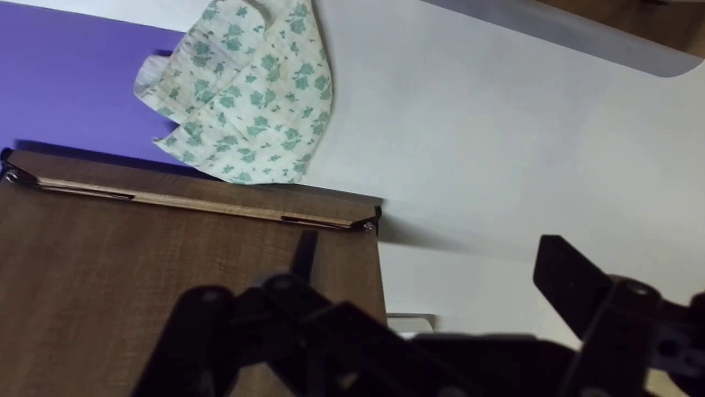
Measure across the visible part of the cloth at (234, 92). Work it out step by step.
True span: about 19.3 cm
Endpoints: (134, 92), (331, 92)
Span in pixels = 331 - 134 = 197 px
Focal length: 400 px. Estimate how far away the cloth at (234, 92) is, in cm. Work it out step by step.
Depth = focal length * true span / span in pixels = 400 * 19.3 / 197 = 39.2 cm
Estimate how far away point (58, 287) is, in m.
0.358
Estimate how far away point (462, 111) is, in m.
0.489
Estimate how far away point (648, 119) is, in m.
0.541
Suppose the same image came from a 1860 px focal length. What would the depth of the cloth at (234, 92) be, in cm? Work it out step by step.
Depth = focal length * true span / span in pixels = 1860 * 19.3 / 197 = 182.2 cm
